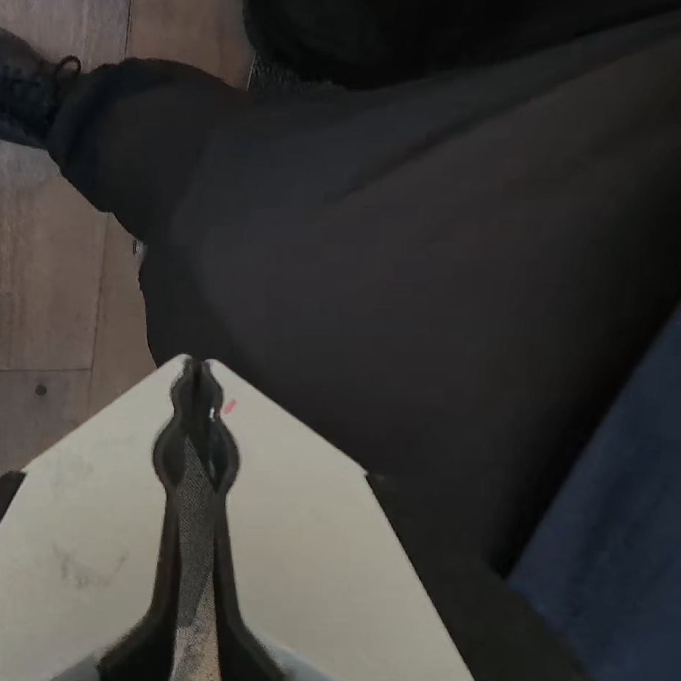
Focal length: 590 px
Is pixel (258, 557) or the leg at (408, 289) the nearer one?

pixel (258, 557)

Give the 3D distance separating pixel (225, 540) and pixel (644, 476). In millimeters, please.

92mm

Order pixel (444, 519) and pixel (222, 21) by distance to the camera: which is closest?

pixel (444, 519)

